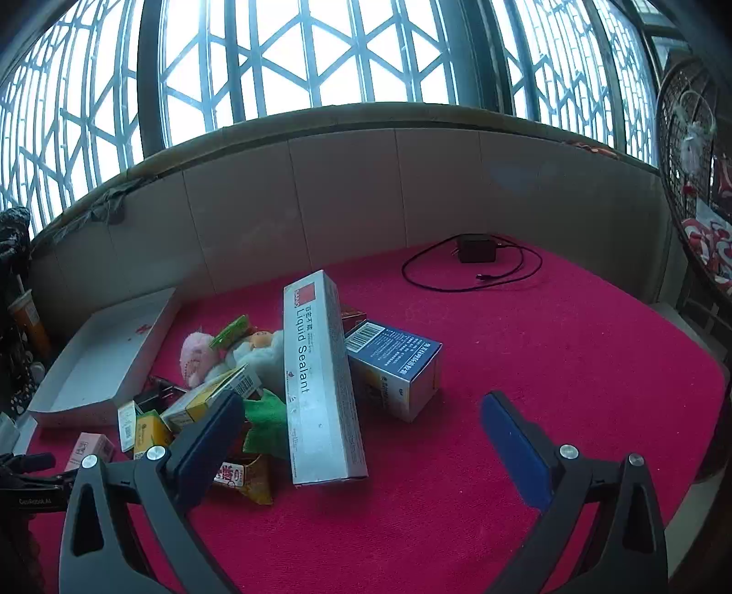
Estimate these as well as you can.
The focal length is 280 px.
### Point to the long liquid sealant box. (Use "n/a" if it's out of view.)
(318, 379)

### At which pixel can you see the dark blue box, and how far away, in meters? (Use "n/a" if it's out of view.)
(403, 370), 0.201m

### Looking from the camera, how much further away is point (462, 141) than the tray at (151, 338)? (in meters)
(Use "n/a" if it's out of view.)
0.159m

